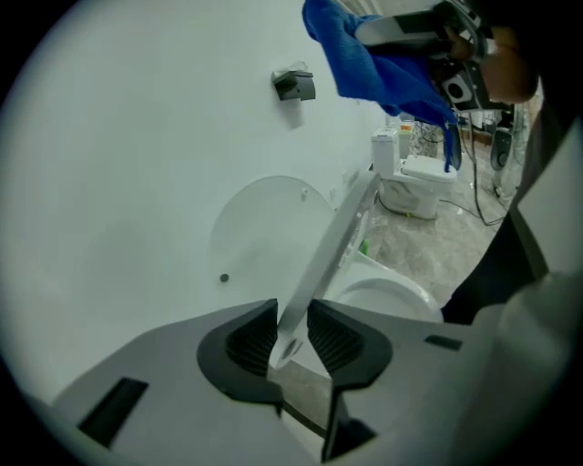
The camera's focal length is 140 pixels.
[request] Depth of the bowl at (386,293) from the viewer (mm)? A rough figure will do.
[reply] 423 mm
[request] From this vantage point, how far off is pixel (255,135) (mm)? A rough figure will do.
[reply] 447 mm
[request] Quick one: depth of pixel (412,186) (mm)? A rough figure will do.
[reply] 854 mm
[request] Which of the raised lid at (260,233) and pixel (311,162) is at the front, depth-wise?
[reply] the raised lid at (260,233)
